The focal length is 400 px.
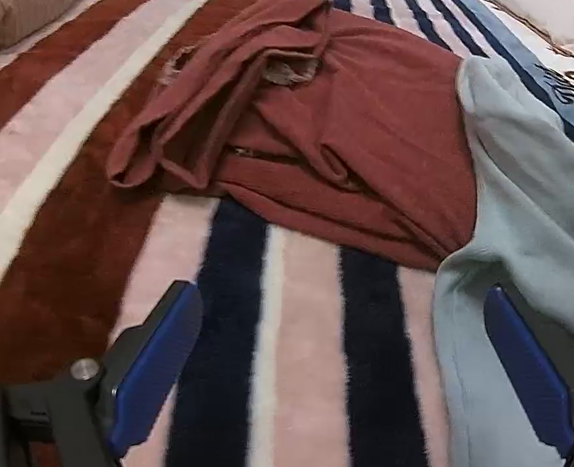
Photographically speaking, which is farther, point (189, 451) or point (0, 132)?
point (0, 132)

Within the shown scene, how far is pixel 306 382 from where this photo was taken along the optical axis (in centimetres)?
16.4

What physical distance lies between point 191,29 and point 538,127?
0.378 meters

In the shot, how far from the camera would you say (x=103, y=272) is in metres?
0.186

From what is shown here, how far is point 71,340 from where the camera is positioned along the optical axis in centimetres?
15.9

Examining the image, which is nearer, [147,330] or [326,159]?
[147,330]

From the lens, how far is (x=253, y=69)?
22.2cm

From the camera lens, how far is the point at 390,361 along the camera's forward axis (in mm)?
174

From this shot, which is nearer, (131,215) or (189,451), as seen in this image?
(189,451)

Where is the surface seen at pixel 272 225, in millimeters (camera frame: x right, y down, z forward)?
(-8, -4, 223)

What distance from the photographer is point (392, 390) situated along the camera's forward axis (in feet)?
0.536

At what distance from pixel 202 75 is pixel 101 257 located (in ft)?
0.396

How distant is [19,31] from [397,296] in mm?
451

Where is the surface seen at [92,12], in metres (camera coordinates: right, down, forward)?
(-0.263, -0.267, 0.416)

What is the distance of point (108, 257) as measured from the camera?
19.3 cm

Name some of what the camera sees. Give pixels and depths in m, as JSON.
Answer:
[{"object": "light blue garment", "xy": [563, 204], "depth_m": 0.169}, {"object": "dark red garment", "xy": [345, 126], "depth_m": 0.225}, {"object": "striped blanket", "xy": [71, 140], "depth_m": 0.247}]

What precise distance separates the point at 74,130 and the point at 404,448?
0.278 m

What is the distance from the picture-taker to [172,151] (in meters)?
0.221
